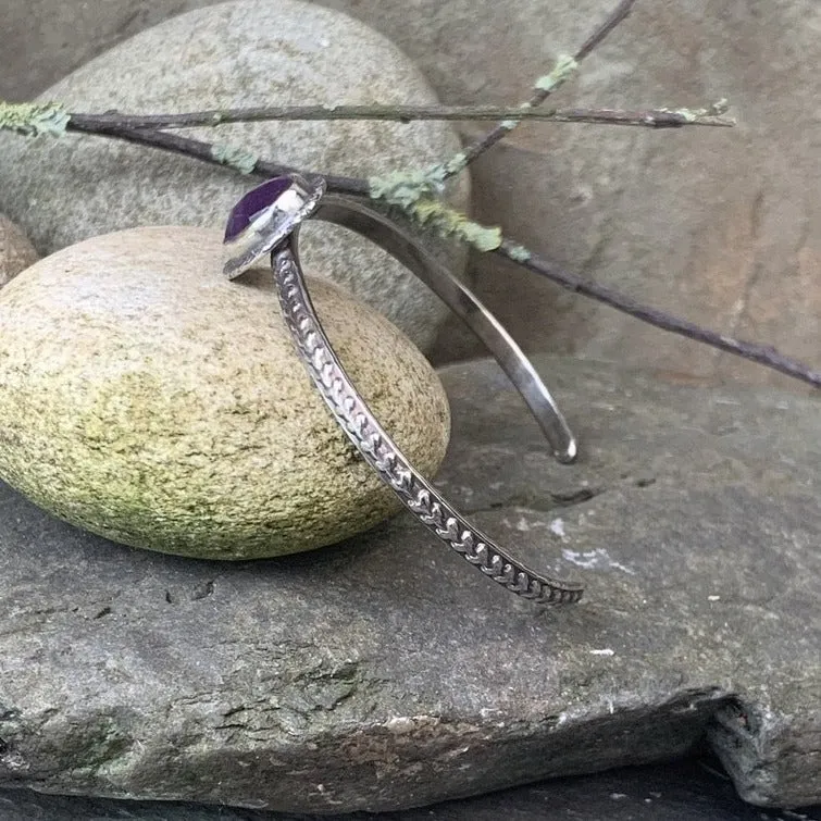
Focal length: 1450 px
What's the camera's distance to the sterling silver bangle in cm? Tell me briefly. It's about 14.6 centimeters away.
